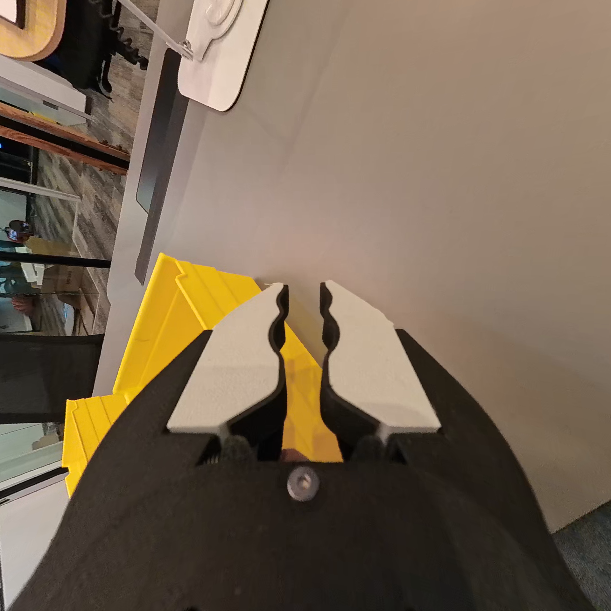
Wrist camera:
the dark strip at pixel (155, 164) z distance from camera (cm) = 45.3
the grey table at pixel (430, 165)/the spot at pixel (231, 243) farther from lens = spot at pixel (231, 243)
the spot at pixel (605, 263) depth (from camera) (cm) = 13.6
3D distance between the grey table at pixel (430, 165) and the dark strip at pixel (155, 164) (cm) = 46.8
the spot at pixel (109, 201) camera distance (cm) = 258.9
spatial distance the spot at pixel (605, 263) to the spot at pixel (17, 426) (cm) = 614.8
